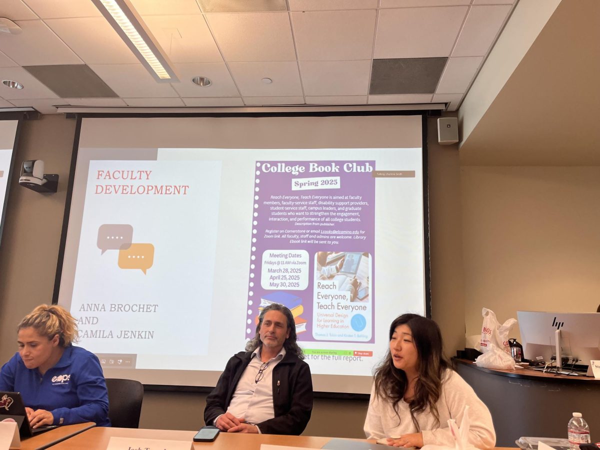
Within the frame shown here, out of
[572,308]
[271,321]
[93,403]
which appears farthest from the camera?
[572,308]

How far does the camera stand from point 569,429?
1451 millimetres

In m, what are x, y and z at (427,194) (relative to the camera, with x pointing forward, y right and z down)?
(3.46, 1.06, -0.25)

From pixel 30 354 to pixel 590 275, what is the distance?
168 inches

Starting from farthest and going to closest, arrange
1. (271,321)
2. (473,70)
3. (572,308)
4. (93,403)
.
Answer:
(572,308) → (473,70) → (271,321) → (93,403)

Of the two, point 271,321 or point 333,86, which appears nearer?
point 271,321

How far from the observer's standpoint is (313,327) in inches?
132

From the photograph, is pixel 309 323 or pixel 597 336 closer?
pixel 597 336

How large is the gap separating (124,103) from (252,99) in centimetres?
119

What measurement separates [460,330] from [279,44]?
2.59m

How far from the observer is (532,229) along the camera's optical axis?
383 cm

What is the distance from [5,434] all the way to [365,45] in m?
2.84

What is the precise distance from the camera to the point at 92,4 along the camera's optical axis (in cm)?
255

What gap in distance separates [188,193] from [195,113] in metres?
0.76

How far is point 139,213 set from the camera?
3.67 metres

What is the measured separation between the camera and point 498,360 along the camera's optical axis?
8.63 feet

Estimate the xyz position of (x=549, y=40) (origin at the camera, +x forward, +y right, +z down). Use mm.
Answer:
(2164, 1292, -958)

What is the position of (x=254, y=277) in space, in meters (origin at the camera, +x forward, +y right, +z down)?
(3.47, -0.38, 0.43)

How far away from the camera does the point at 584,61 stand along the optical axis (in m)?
2.32

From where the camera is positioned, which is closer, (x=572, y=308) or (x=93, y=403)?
(x=93, y=403)

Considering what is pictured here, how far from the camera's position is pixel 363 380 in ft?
10.7

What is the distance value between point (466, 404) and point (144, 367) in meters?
2.63

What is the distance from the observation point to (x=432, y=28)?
8.87 feet
